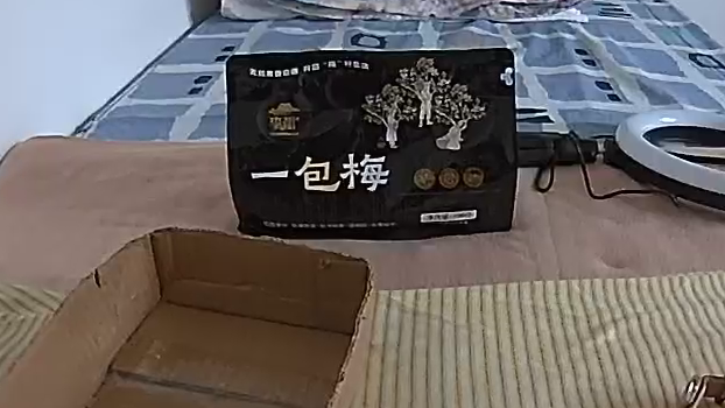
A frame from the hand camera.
Query: Of the black snack bag and the cardboard box at pixel (209, 356), which sits deeper in the scene? Tell me briefly.
Result: That's the black snack bag.
Query: How long is the black snack bag please? Tell me briefly.
Result: I'd put the black snack bag at 236 mm.
Query: Let's figure out how wide the black snack bag is. Tell me briefly.
Result: Maybe 151 mm.
